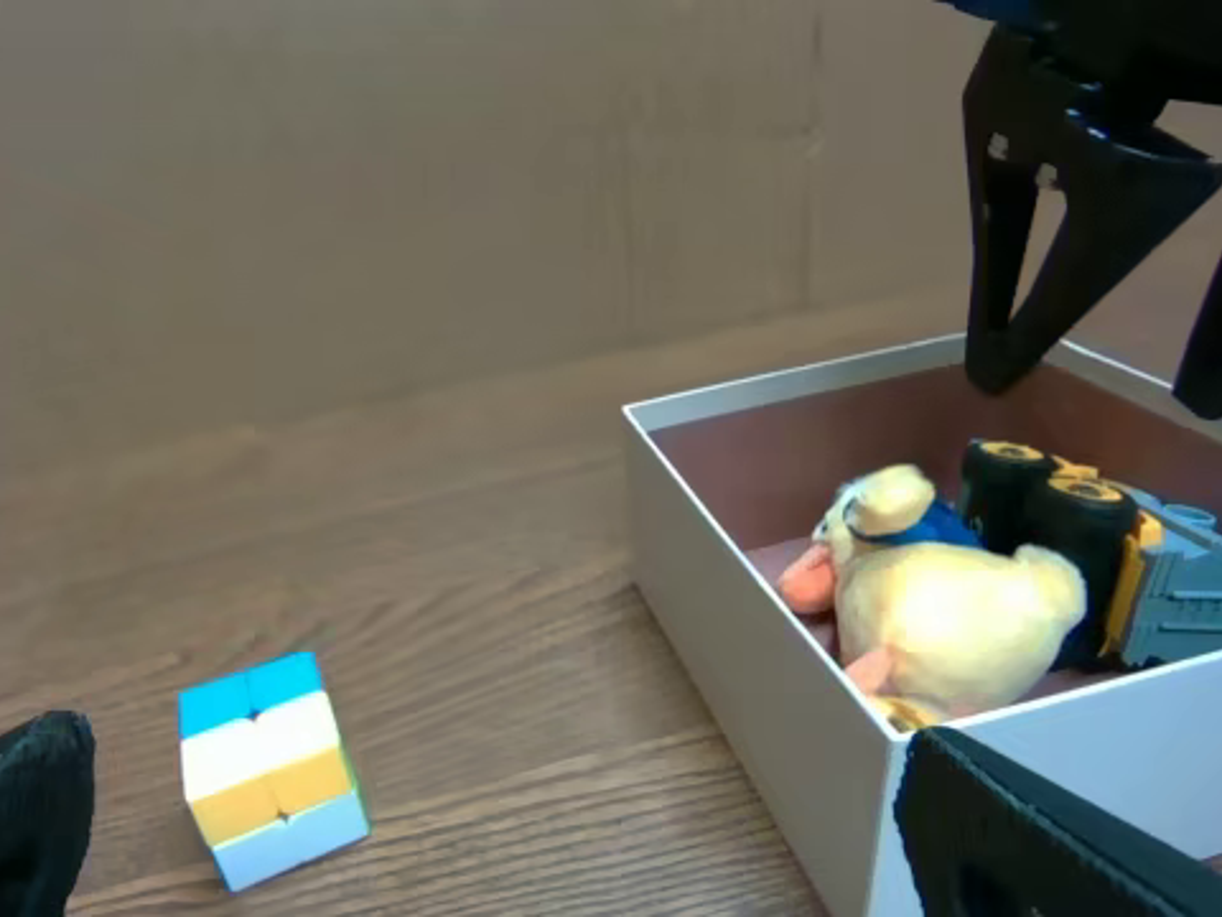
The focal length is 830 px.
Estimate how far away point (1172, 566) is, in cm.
26.9
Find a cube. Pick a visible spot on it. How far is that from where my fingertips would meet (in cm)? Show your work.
Where the fingertips would meet: at (494, 754), depth ≈ 9.5 cm
Cube: at (271, 785), depth ≈ 25.9 cm
Ahead = object depth - fingertip depth = 25.9 - 9.5 = 16.4 cm
Right of the fingertips ≈ -7.2 cm
Down from the fingertips ≈ 6.8 cm
Total distance = sqrt(ahead^2 + right^2 + down^2) = sqrt(16.4^2 + (-7.2)^2 + 6.8^2) = 19.2 cm
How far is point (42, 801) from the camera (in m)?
0.085
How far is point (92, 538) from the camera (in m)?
0.494
